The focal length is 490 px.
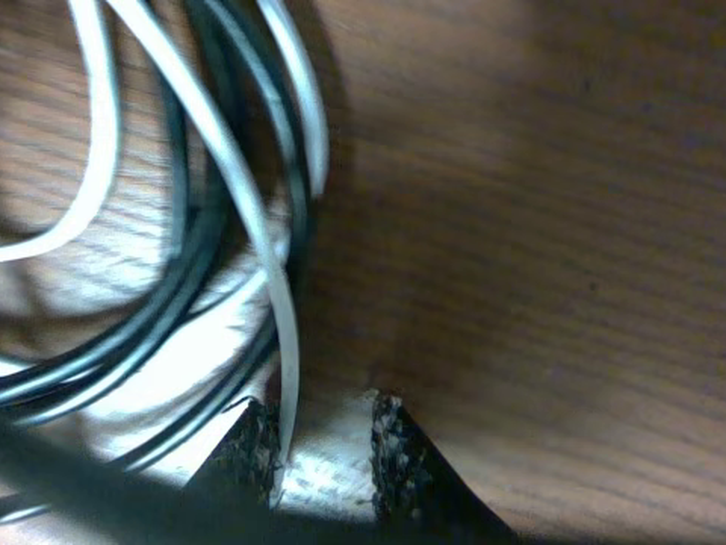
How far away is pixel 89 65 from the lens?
0.267 feet

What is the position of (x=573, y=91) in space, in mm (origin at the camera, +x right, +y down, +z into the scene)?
(35, -30, 84)

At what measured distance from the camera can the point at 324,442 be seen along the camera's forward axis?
9.9 cm

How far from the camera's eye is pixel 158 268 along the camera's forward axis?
91mm

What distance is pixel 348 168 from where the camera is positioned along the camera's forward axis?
0.284 feet

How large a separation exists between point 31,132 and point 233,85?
0.126 feet

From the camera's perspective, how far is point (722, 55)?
84 millimetres

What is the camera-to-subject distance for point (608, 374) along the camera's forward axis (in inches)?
3.78

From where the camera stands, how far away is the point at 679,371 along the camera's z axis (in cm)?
9.6

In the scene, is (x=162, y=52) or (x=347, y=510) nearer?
(x=162, y=52)

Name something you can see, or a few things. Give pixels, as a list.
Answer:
- white cable (283,311)

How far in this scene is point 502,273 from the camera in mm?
91

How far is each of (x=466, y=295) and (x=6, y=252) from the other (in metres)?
0.088

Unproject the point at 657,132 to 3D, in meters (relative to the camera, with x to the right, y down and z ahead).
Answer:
(0.049, -0.023, 0.086)

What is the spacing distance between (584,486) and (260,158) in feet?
0.293

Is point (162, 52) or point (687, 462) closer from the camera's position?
point (162, 52)
